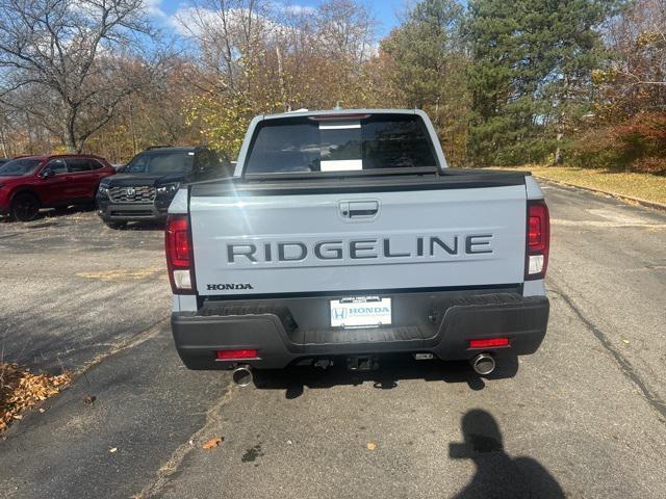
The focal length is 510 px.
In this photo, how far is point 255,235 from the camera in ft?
9.73

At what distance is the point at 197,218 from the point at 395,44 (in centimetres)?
3711

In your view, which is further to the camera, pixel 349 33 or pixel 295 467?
pixel 349 33

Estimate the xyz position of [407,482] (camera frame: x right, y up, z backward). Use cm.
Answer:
(40, -127, -278)

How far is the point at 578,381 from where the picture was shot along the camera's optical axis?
3.91 metres

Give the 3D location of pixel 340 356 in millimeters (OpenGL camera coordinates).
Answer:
(47, -637, -3068)

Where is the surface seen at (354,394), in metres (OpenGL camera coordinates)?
(0.16, -1.07, -3.79)

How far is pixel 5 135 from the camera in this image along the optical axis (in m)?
52.2

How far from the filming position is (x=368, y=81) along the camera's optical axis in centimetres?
2641

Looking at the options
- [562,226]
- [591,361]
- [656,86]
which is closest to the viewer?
[591,361]

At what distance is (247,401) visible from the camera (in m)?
3.75

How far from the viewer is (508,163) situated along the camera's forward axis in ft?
124

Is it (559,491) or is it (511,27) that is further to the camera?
(511,27)

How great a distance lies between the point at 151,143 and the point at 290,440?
44.2 metres

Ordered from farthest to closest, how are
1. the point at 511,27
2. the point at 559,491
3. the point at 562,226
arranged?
the point at 511,27 → the point at 562,226 → the point at 559,491

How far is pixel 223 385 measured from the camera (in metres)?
4.04

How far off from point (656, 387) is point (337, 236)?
2.67 meters

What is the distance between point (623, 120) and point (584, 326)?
2191 cm

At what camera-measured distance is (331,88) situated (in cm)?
2334

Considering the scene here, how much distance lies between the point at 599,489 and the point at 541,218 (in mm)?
1480

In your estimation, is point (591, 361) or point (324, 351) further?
point (591, 361)

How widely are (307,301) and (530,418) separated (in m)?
1.69

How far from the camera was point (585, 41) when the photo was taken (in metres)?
33.5
